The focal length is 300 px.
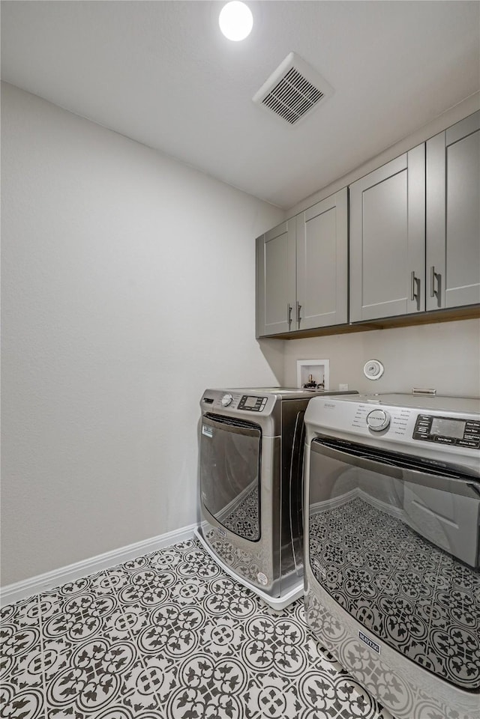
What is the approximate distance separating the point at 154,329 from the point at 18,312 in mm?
701

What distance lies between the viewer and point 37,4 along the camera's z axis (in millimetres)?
1174

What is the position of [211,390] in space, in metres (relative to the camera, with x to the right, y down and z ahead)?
(-0.18, 0.20, 1.96)

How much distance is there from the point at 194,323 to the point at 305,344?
897 mm

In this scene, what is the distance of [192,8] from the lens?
1.18 m

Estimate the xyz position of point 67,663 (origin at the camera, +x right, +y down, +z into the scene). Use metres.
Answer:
(-0.66, 1.16, 1.16)

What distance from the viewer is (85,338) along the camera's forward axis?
1687 mm

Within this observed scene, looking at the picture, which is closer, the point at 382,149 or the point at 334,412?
the point at 334,412

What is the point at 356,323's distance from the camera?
67.5 inches

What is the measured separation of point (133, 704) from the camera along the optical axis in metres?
1.02

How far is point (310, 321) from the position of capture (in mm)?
1941

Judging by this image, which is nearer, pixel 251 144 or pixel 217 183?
pixel 251 144

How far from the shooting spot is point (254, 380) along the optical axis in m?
2.40

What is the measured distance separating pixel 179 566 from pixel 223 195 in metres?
2.45

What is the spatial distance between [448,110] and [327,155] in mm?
636

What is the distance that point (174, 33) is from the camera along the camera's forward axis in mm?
1270

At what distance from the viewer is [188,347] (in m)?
2.07

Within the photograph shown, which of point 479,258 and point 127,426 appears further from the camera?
point 127,426

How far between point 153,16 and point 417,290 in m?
1.58

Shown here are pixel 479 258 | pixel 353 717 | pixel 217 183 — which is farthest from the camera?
pixel 217 183

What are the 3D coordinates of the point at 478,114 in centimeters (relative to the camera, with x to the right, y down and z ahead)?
(95, -97, 121)

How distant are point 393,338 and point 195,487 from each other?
1.61 meters

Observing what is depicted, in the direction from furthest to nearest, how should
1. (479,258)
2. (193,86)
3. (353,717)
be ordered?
(193,86) → (479,258) → (353,717)
